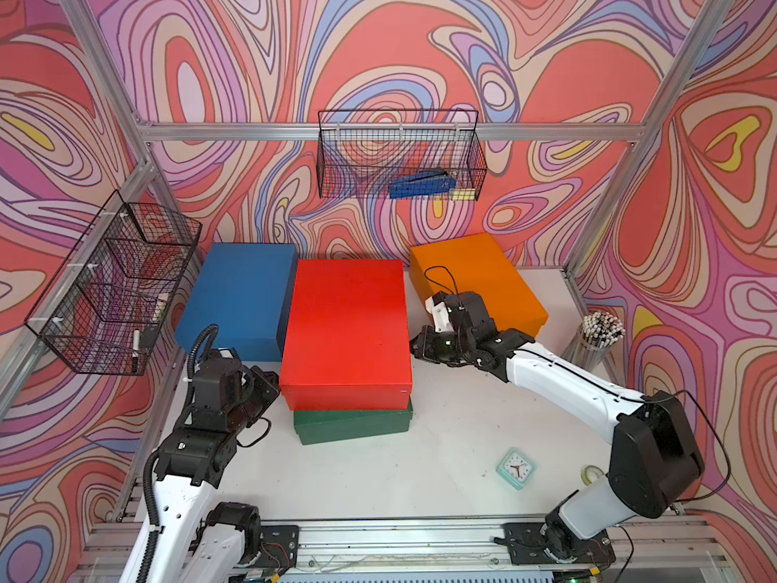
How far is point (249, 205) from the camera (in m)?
1.09
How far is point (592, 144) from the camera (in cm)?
96.8
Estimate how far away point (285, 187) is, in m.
1.05
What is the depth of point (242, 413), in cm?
59.9
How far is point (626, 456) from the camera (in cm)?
44.8
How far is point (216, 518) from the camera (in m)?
0.65
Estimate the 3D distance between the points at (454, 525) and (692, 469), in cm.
46.1
